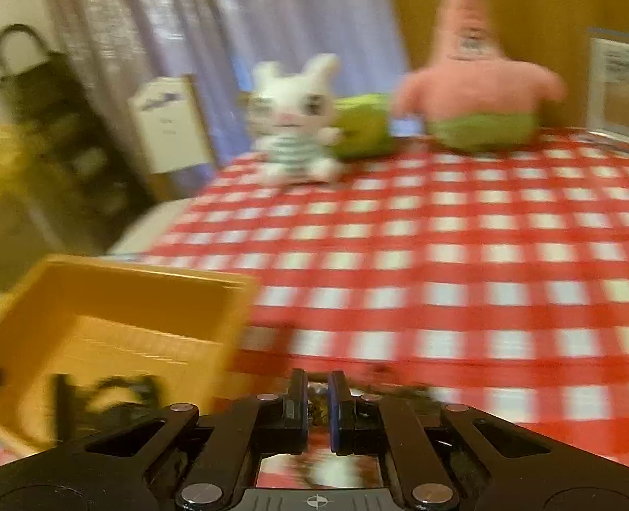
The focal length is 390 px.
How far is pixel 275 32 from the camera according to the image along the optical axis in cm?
138.6

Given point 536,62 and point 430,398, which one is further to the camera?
point 536,62

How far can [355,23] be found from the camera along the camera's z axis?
4.206 feet

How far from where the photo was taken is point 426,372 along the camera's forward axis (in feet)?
0.879

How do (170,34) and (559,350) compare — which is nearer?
(559,350)

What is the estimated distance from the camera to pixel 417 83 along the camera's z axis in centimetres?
49.5

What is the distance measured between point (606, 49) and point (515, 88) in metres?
0.165

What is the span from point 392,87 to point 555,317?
1.329m

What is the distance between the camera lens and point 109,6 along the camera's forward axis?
4.782ft

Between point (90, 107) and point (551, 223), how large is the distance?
2360 mm

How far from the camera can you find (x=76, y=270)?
369 millimetres

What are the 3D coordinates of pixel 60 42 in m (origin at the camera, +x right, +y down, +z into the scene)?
(-1.465, -1.275, 1.695)

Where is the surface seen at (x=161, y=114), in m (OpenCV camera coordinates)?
(-0.618, -0.584, 1.457)

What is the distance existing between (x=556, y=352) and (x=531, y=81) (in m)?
0.385

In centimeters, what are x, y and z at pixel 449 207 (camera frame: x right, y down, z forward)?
(15.4, -5.6, 43.2)

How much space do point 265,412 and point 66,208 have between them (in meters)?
2.127

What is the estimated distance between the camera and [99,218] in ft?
6.392

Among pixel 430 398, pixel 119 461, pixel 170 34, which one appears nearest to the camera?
pixel 119 461

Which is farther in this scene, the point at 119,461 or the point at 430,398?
the point at 430,398

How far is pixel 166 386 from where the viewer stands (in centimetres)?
31.7

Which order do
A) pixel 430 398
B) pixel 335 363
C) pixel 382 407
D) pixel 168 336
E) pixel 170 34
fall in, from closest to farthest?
pixel 382 407, pixel 430 398, pixel 335 363, pixel 168 336, pixel 170 34

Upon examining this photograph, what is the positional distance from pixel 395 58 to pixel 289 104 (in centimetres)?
102.2

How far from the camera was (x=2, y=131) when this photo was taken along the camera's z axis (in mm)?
1407
